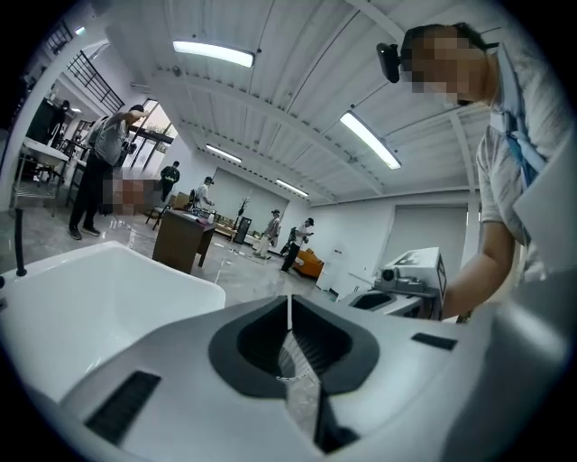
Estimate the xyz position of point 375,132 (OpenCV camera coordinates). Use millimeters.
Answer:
(1297, -1464, 1583)

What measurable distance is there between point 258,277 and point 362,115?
3.228m

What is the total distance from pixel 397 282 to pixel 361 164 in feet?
9.863

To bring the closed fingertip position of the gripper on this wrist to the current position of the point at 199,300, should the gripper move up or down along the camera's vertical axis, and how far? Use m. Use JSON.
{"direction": "down", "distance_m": 0.334}

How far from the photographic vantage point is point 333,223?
4.302 metres

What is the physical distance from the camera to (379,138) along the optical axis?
138.9 centimetres

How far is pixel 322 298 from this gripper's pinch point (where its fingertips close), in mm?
3091

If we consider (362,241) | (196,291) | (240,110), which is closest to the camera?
(196,291)

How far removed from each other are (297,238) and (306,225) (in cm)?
45.0

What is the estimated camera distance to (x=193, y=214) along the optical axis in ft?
5.591

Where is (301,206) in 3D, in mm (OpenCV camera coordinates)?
(469, -884, 5116)

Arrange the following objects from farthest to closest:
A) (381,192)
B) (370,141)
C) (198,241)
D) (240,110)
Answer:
(381,192) > (240,110) > (370,141) > (198,241)

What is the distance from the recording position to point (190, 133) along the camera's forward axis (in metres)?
3.251

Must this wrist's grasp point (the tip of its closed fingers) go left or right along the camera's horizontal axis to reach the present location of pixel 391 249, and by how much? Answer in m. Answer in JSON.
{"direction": "right", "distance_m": 2.168}

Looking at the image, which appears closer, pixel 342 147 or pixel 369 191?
pixel 342 147

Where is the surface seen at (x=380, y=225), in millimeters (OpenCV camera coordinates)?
(2147, -98, 2835)

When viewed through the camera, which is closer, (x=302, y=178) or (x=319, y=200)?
(x=302, y=178)

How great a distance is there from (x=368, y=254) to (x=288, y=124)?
3096mm

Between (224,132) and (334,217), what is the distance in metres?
4.131

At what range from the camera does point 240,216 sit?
4.696 metres

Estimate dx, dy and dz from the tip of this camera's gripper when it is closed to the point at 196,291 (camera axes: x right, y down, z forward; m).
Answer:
(-0.510, 0.284, 0.500)

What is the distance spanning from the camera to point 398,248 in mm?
2361

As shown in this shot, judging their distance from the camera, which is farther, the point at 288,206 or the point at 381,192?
the point at 288,206

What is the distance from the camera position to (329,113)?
63.85 inches

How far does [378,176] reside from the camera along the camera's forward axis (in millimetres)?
2534

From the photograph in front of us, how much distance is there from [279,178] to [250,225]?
1.938 meters

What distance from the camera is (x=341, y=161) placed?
237.3cm
